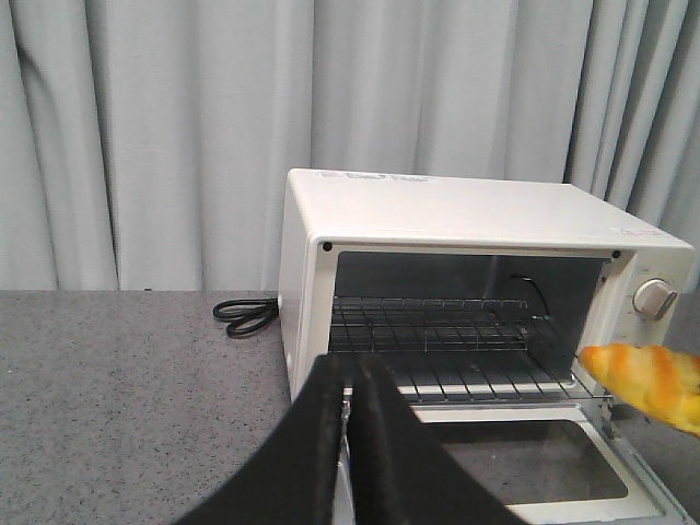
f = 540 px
What is the depth value of the spot at (531, 130) in centimetres? A rough figure will do. Format: JSON
Answer: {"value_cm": 79}
Nearer to camera: the spot at (625, 431), or the spot at (126, 467)? Format: JSON
Answer: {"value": "spot at (126, 467)"}
Quick one: the spot at (44, 98) or the spot at (469, 246), which is farther out from the camera? Format: JSON
Answer: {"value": "spot at (44, 98)"}
Along the viewing direction, how far away is the spot at (307, 39) in centimetres? A rough figure will do. Format: JSON
Answer: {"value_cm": 65}
camera to the spot at (30, 457) distance pls
Use centimetres. A rough figure will do. Format: JSON
Answer: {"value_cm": 45}
